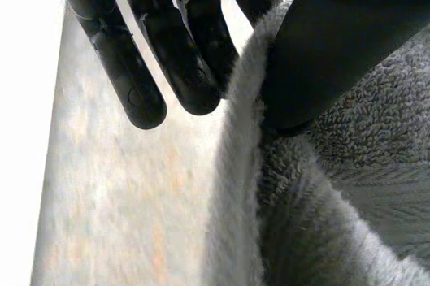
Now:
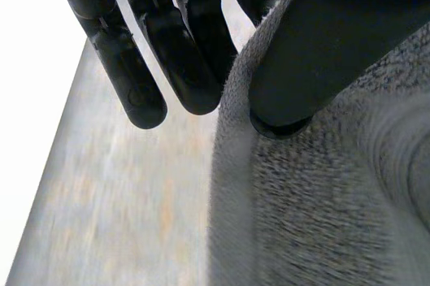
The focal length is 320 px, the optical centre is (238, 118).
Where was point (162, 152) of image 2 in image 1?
[145, 199]
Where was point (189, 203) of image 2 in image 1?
[178, 245]
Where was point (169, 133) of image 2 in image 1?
[148, 179]
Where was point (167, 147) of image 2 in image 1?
[148, 193]
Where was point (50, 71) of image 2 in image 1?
[23, 144]
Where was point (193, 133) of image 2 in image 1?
[171, 174]
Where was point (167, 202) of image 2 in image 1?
[157, 248]
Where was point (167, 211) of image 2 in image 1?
[159, 257]
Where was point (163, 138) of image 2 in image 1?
[144, 185]
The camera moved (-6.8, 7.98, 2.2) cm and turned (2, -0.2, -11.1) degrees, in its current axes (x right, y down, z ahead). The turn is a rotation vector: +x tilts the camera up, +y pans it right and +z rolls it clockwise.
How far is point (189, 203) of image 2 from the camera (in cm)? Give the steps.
In image 1: (178, 245)
Lens distortion: small
Without the rotation = (178, 245) rotated by (-2, 0.2, 11.1) degrees = (154, 244)
Shift in y = 244 - 203 = 41 px
Pixels from centre = 244 - 118 = 126 px
Depth = (focal length * move down - pixels from centre * move ahead) / shift = (320 * 7.98 - 126 * 2.2) / 41 = (2553.6 - 277.2) / 41 = 2276.4 / 41 = 55.5 cm
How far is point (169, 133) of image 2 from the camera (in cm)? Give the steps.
In image 1: (148, 179)
Lens distortion: small
Without the rotation = (148, 179) rotated by (-2, 0.2, 11.1) degrees = (137, 172)
Shift in y = 172 - 133 = 39 px
Pixels from centre = 172 - 118 = 54 px
Depth = (focal length * move down - pixels from centre * move ahead) / shift = (320 * 7.98 - 54 * 2.2) / 39 = (2553.6 - 118.8) / 39 = 2434.8 / 39 = 62.4 cm
